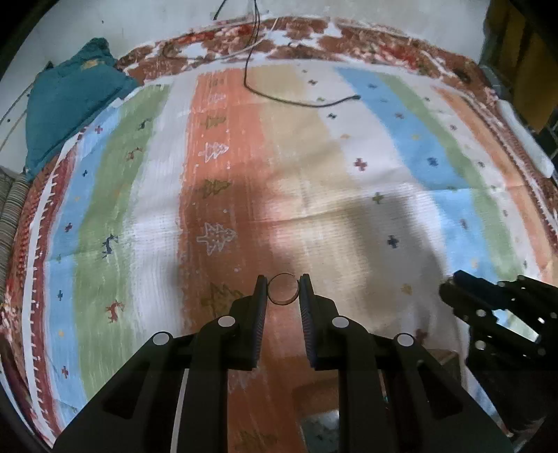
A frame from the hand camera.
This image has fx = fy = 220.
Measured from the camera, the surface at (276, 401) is 6 in away.
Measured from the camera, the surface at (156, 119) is 12 in away.
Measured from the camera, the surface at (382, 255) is 8 in away.
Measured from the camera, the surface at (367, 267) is 8 in away.
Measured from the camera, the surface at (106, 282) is 7 in away.
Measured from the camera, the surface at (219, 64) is 15 in away.
